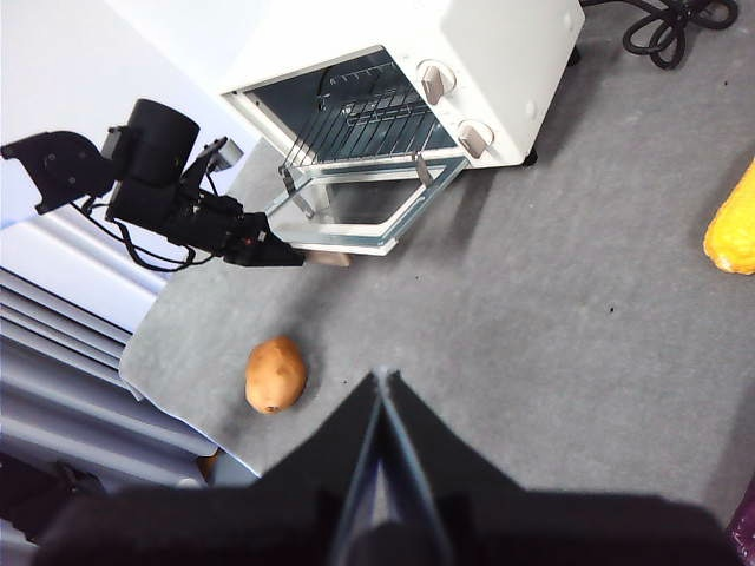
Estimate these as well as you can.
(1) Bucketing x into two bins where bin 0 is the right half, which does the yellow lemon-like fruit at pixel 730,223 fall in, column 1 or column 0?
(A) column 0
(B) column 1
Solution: (A) column 0
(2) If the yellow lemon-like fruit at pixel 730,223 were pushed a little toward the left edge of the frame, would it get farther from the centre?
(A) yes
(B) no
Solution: (B) no
